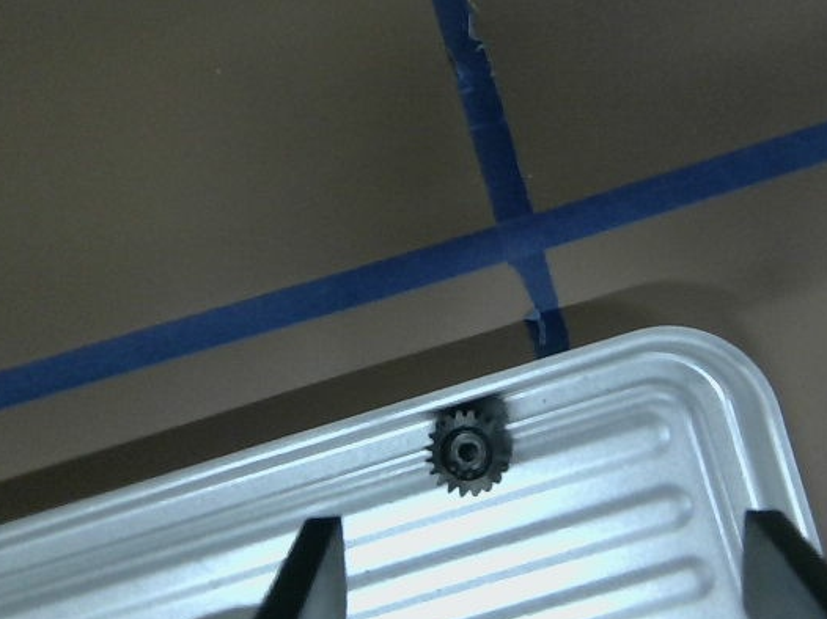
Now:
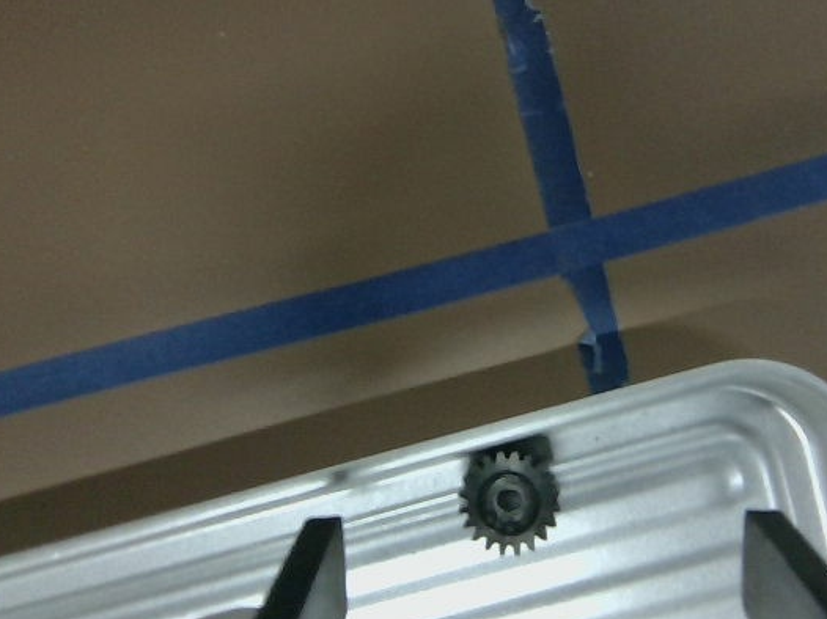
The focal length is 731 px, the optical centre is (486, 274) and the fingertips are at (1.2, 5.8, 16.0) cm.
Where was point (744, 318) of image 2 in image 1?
[667, 293]
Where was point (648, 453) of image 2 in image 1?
[588, 411]
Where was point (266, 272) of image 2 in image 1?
[261, 268]
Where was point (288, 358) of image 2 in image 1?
[283, 340]
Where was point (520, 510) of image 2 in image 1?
[478, 460]
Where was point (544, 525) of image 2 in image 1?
[498, 471]
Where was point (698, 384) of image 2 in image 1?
[627, 349]
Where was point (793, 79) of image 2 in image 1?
[698, 89]
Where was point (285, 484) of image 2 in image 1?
[280, 443]
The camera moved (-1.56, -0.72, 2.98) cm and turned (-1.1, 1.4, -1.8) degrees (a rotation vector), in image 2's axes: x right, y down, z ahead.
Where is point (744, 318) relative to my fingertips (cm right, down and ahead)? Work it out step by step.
Same point in image 1: (667, 293)
Lens distortion: small
With the camera's turn undone = (667, 293) rotated by (1.1, -1.4, 1.8) degrees = (648, 284)
Parallax in x = 648 - 744 = -96 px
Pixels from centre = 648 - 486 = 162 px
Depth = (focal length · move right - pixels from centre · move ahead) / parallax = (731 · (-1.56) - 162 · 2.98) / (-96) = (-1140.36 - 482.76) / (-96) = -1623.12 / (-96) = 16.9 cm
Right of the camera = (x - centre x) · depth / focal length = (744 - 486) · 16.9 / 731 = 6.0 cm
Down from the camera = (y - centre y) · depth / focal length = (318 - 274) · 16.9 / 731 = 1.0 cm
From the fingertips = (right, down, depth) - fingertips = (6.0, 1.0, 16.9) - (1.2, 5.8, 16.0) = (4.8, -4.8, 0.9) cm
If I closed now, would that point be between the fingertips? no
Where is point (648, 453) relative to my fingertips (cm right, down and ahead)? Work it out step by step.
Same point in image 1: (588, 411)
Lens distortion: small
With the camera's turn undone = (588, 411) rotated by (1.1, -1.4, 1.8) degrees = (565, 399)
Parallax in x = 565 - 648 = -83 px
Pixels from centre = 565 - 486 = 79 px
Depth = (focal length · move right - pixels from centre · move ahead) / parallax = (731 · (-1.56) - 79 · 2.98) / (-83) = (-1140.36 - 235.42) / (-83) = -1375.78 / (-83) = 16.6 cm
Right of the camera = (x - centre x) · depth / focal length = (648 - 486) · 16.6 / 731 = 3.7 cm
Down from the camera = (y - centre y) · depth / focal length = (453 - 274) · 16.6 / 731 = 4.1 cm
From the fingertips = (right, down, depth) - fingertips = (3.7, 4.1, 16.6) - (1.2, 5.8, 16.0) = (2.5, -1.7, 0.6) cm
If I closed now, would that point be between the fingertips? maybe
